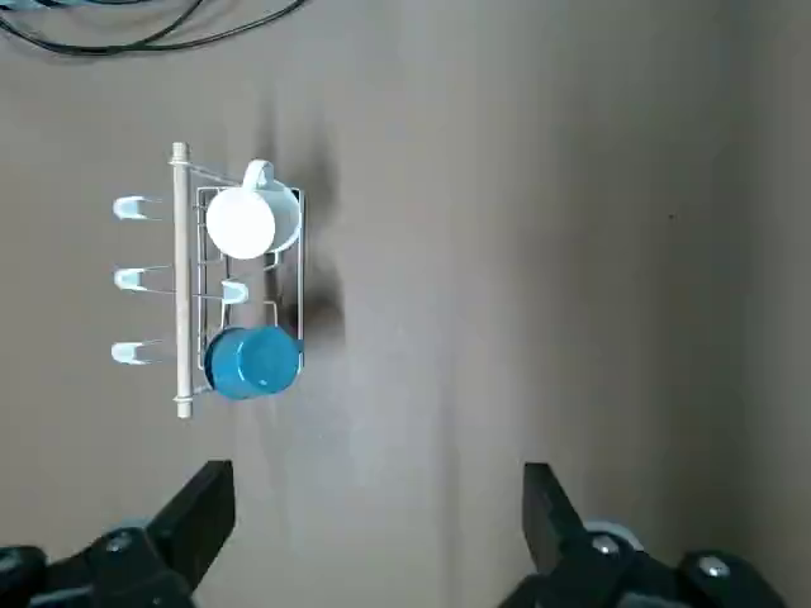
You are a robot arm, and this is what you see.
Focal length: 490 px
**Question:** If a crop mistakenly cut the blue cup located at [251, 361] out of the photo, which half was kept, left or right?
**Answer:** Right

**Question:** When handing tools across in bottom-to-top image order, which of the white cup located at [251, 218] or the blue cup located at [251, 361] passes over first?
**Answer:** The blue cup

